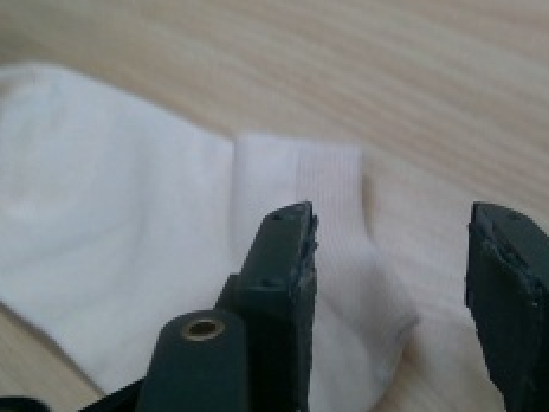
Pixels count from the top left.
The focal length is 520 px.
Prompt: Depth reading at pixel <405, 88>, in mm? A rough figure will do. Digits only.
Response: 168

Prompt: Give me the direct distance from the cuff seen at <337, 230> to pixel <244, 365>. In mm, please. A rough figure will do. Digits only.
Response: 84

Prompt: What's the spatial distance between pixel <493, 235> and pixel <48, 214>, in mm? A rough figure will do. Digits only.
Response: 152

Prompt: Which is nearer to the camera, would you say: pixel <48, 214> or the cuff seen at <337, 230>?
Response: cuff seen at <337, 230>

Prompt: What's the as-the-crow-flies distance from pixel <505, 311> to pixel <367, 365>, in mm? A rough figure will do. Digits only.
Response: 59

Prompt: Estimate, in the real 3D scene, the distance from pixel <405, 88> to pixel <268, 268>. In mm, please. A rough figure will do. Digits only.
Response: 112

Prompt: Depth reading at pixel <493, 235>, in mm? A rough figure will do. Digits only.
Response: 82

